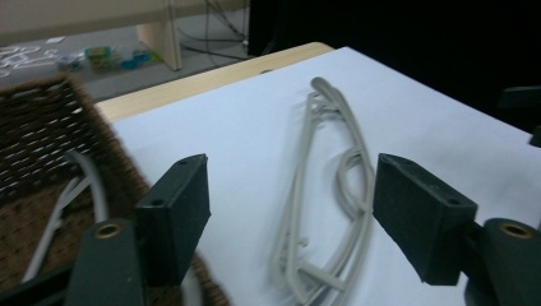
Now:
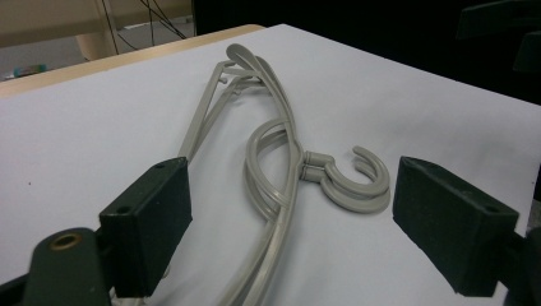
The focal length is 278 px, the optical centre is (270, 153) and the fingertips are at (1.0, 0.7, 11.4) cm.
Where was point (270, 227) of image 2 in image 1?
[356, 223]
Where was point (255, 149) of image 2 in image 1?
[344, 169]
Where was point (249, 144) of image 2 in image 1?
[340, 163]
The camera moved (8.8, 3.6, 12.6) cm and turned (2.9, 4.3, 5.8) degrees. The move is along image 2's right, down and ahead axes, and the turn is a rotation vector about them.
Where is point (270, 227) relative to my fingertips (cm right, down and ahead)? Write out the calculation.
In image 1: (356, 223)
Lens distortion: small
Corrected for the turn = (356, 223) rotated by (-2.9, -4.3, -5.8) degrees = (342, 229)
Parallax in x = 342 - 270 = 72 px
Pixels from centre = 342 - 270 = 72 px
Depth = (focal length * move right - pixels from centre * move ahead) / parallax = (278 * 8.8 - 72 * 12.6) / 72 = (2446.4 - 907.2) / 72 = 1539.2 / 72 = 21.4 cm
Right of the camera = (x - centre x) * depth / focal length = (270 - 270) * 21.4 / 278 = 0.0 cm
Down from the camera = (y - centre y) * depth / focal length = (227 - 153) * 21.4 / 278 = 5.7 cm
From the fingertips = (right, down, depth) - fingertips = (0.0, 5.7, 21.4) - (1.0, 0.7, 11.4) = (-1.0, 5.0, 10.0) cm
Between the fingers? no
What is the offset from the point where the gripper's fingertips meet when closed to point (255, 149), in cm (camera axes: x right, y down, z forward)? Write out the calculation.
In image 1: (344, 169)
Lens distortion: small
Corrected for the turn = (344, 169) rotated by (-2.9, -4.3, -5.8) degrees = (324, 176)
Parallax in x = 324 - 255 = 69 px
Pixels from centre = 324 - 270 = 54 px
Depth = (focal length * move right - pixels from centre * move ahead) / parallax = (278 * 8.8 - 54 * 12.6) / 69 = (2446.4 - 680.4) / 69 = 1766 / 69 = 25.6 cm
Right of the camera = (x - centre x) * depth / focal length = (255 - 270) * 25.6 / 278 = -1.4 cm
Down from the camera = (y - centre y) * depth / focal length = (149 - 153) * 25.6 / 278 = -0.4 cm
From the fingertips = (right, down, depth) - fingertips = (-1.4, -0.4, 25.6) - (1.0, 0.7, 11.4) = (-2.4, -1.1, 14.2) cm
Between the fingers? no
